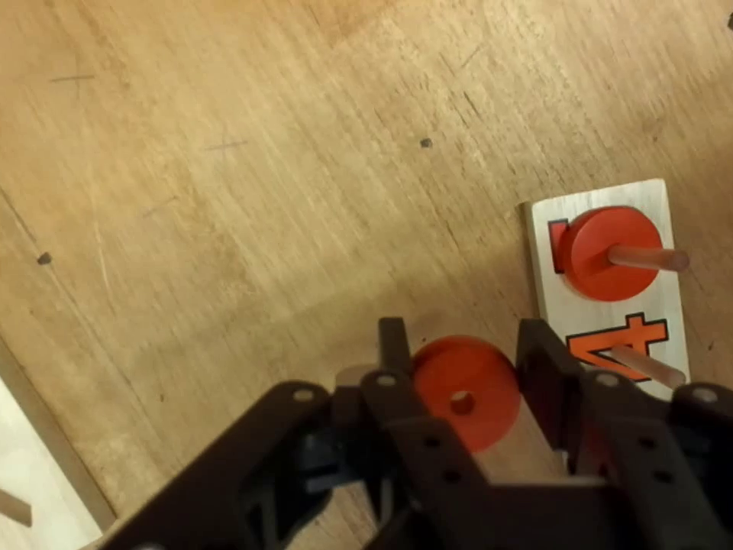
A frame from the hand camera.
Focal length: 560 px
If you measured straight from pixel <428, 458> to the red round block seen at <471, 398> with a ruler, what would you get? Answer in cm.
7.2cm
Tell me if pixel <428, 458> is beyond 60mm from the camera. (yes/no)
yes
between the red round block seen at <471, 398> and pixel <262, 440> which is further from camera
the red round block seen at <471, 398>
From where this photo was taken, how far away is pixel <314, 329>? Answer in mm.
241mm
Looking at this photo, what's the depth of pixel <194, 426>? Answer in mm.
246mm
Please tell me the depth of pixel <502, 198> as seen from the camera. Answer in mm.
234mm
